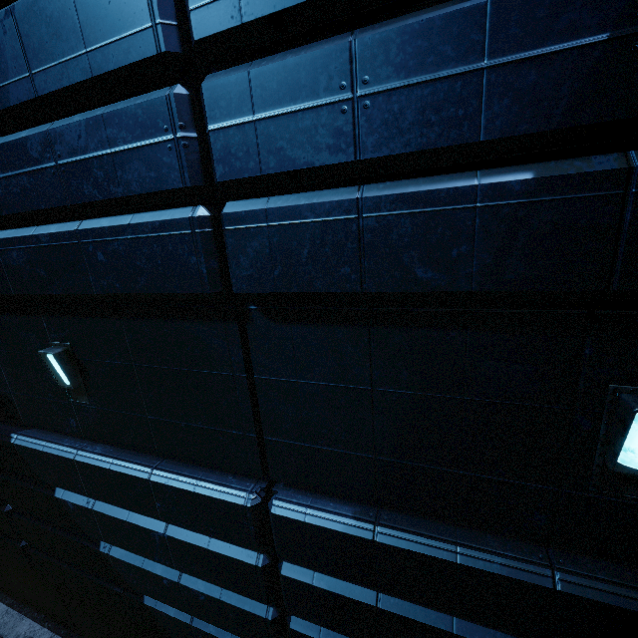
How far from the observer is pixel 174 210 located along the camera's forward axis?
289 centimetres

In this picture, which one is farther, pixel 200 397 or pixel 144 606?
pixel 144 606

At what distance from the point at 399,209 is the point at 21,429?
707 cm

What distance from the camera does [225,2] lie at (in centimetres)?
217

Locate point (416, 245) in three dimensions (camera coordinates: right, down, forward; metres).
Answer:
(0.67, -0.51, 2.21)

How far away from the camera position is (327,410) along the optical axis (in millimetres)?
3145

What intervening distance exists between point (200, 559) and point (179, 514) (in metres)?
0.75

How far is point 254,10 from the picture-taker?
2.12 m

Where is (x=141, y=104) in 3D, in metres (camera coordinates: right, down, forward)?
(-1.46, -1.76, 2.62)

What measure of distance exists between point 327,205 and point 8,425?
7015 mm

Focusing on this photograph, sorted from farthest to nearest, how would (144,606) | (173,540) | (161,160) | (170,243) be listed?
1. (144,606)
2. (173,540)
3. (170,243)
4. (161,160)

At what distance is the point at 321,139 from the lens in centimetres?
222

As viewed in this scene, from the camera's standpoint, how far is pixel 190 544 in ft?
14.2

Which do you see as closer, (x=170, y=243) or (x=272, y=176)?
(x=272, y=176)

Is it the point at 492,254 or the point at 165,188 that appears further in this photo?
the point at 165,188

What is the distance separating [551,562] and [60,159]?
5.81 metres

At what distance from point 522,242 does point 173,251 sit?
279 cm

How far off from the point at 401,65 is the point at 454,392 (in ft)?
7.70

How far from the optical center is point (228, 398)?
3.56m

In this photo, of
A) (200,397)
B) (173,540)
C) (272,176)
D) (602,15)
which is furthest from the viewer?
(173,540)

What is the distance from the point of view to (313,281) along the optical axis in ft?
8.39

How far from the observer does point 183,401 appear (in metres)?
3.84

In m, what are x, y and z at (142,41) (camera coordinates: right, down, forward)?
(-1.36, -2.14, 2.46)
